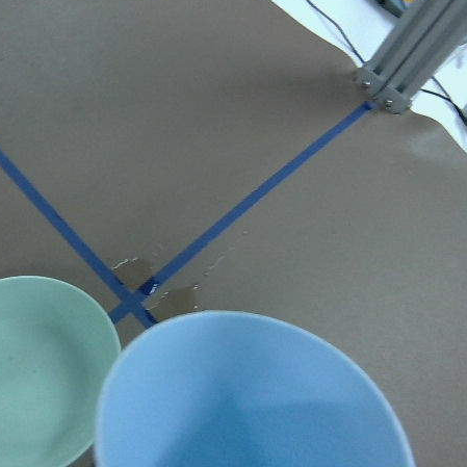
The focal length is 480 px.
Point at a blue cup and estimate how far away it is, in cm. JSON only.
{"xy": [216, 388], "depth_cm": 17.6}
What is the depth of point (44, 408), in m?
0.310
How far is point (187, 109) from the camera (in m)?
0.486
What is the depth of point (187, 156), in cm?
45.4
